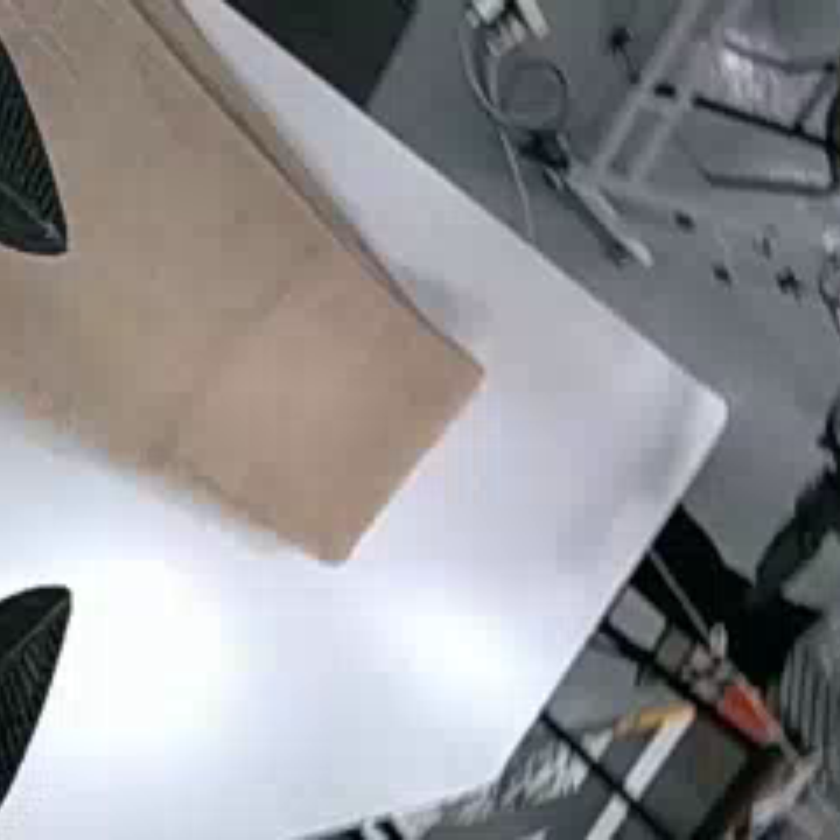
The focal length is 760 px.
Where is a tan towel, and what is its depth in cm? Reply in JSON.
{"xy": [218, 344], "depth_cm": 40.5}
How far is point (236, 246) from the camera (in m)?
0.38
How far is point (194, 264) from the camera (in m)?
0.37
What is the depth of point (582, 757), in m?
1.99
